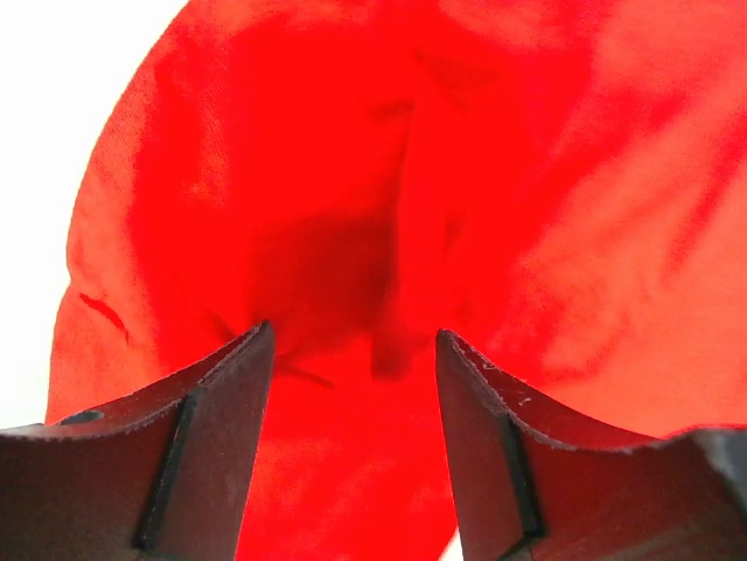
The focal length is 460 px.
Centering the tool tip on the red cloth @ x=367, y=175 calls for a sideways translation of 4 millimeters right.
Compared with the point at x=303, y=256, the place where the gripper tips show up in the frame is lower.
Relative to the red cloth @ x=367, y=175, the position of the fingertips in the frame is lower.
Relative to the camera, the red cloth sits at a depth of 150 millimeters.
